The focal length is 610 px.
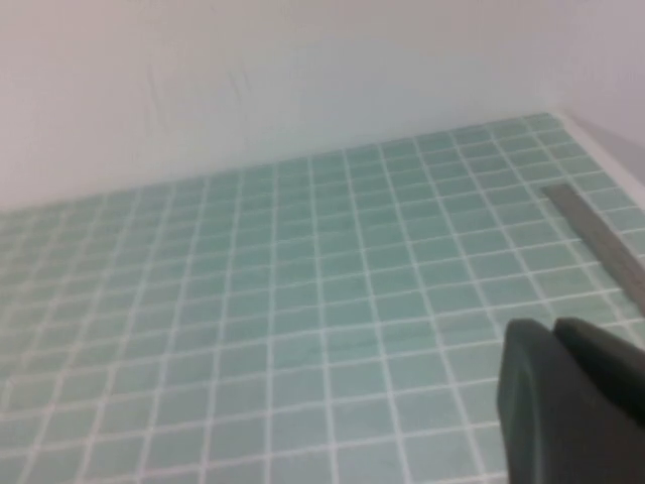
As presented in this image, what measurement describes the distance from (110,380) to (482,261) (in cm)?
35.9

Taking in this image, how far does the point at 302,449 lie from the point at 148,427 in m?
0.131

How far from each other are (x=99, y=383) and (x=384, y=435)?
0.260 metres

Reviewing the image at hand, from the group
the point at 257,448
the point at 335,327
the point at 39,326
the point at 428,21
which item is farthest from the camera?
the point at 428,21

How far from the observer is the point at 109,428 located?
496mm

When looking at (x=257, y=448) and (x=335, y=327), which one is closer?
(x=257, y=448)

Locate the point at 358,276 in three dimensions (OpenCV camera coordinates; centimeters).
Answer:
(3.7, 2.1, 60.3)

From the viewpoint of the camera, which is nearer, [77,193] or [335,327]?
[335,327]

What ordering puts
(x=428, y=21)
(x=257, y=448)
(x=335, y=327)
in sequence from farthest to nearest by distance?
1. (x=428, y=21)
2. (x=335, y=327)
3. (x=257, y=448)

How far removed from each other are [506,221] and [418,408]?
26.4cm

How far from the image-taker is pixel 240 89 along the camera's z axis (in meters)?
0.784

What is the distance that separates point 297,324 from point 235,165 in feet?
1.156

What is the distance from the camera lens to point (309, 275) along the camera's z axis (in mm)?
617

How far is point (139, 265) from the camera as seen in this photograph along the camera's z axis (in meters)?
0.687

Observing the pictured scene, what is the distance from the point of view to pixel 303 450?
0.444 m

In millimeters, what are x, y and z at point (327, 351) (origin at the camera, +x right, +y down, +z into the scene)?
(6, 83, 523)

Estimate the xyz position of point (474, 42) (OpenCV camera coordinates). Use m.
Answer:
(0.192, -0.266, 0.772)

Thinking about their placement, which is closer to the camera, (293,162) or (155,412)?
(155,412)

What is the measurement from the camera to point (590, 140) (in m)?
0.747

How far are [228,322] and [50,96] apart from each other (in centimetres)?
40.5

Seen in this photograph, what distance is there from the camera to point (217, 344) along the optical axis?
0.556 metres

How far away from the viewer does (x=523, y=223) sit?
62.9 centimetres

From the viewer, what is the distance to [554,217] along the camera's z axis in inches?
24.72
